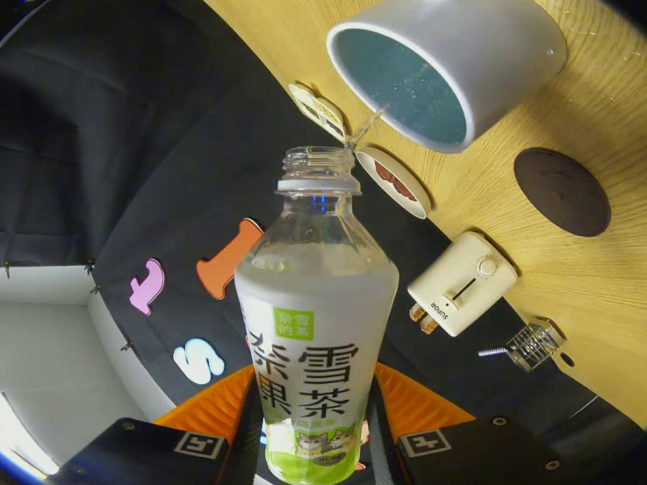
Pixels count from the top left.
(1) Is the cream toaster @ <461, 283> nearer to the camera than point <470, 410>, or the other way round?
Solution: That would be the cream toaster @ <461, 283>.
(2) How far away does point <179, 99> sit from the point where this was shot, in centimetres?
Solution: About 94.5cm.
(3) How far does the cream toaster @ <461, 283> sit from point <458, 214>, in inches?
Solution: Around 5.2in.
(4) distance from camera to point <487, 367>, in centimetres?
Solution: Around 62.1cm.
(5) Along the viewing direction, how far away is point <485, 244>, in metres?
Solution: I'd estimate 0.391m.
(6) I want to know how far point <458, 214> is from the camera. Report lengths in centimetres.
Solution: The camera is 43.6cm from point <458, 214>.
